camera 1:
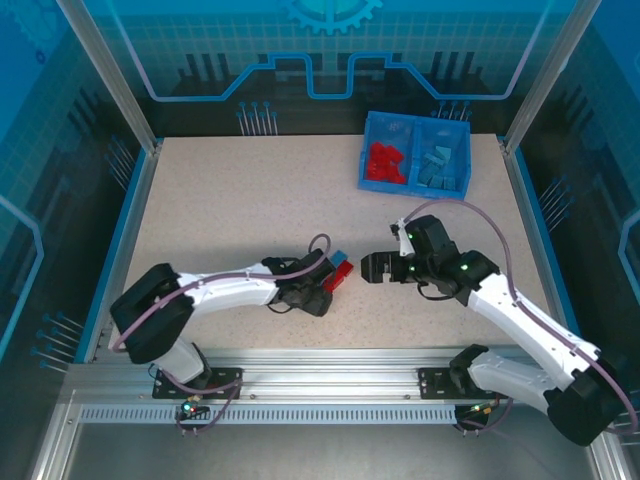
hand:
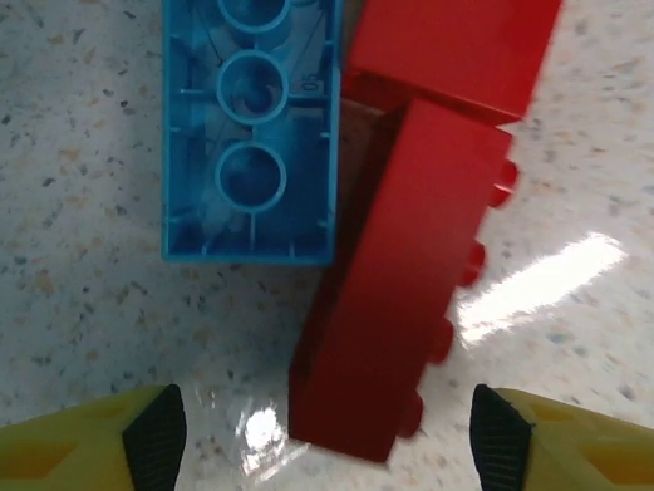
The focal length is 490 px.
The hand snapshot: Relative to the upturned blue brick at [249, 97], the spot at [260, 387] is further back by 26 millimetres.
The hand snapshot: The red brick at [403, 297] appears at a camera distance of 85 millimetres.
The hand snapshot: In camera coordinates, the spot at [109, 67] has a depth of 105 millimetres.
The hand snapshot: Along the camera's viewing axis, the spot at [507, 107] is 81 millimetres out.
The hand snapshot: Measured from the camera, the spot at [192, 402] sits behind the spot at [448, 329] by 27 millimetres.
